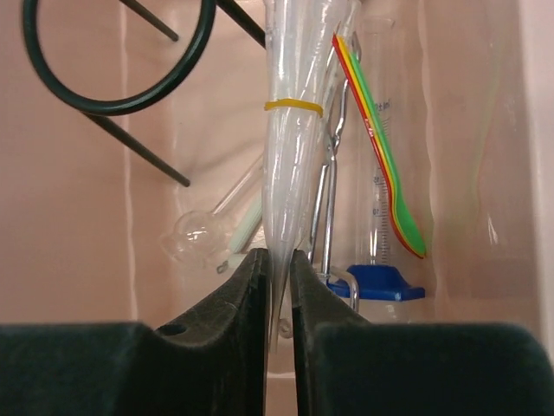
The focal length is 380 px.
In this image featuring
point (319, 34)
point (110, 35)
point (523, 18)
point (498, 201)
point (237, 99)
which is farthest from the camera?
point (237, 99)

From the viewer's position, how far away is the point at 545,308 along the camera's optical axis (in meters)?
0.093

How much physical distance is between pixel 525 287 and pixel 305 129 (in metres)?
0.091

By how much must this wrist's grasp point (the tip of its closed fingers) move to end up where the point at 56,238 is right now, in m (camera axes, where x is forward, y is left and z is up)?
(0.033, 0.106, 0.005)

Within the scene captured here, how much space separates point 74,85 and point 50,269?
9.4 cm

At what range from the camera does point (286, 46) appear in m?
0.144

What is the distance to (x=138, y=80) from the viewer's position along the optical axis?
0.812 feet

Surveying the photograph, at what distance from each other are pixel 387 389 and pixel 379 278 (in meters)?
0.176

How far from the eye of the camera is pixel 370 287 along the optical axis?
0.637 ft

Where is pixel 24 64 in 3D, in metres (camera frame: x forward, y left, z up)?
(0.171, 0.112, 0.064)

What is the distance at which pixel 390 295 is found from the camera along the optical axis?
19.1 cm

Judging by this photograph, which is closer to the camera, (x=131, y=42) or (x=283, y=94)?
(x=283, y=94)

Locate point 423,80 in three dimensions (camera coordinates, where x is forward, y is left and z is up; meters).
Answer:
(0.204, -0.081, 0.071)

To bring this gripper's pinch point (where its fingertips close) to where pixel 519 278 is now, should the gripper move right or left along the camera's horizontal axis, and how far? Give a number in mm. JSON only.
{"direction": "right", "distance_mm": 69}

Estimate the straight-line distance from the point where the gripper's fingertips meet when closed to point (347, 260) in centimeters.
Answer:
9.5

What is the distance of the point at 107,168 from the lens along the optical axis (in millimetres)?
219

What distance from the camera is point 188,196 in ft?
0.883

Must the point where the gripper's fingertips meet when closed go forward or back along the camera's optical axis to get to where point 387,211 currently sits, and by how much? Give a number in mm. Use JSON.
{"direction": "forward", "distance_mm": 80}

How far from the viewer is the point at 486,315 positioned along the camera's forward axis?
0.440 feet

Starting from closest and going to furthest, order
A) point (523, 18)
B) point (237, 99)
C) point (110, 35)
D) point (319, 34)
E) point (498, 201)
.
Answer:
point (523, 18)
point (498, 201)
point (319, 34)
point (110, 35)
point (237, 99)

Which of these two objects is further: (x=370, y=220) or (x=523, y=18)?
(x=370, y=220)

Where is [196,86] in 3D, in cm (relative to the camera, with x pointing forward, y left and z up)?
(27.0, 5.7, 8.6)

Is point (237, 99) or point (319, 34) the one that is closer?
point (319, 34)

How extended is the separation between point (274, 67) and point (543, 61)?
8.9cm

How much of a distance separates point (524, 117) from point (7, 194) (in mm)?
191

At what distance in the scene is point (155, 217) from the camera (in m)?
0.255

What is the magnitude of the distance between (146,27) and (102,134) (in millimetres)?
89
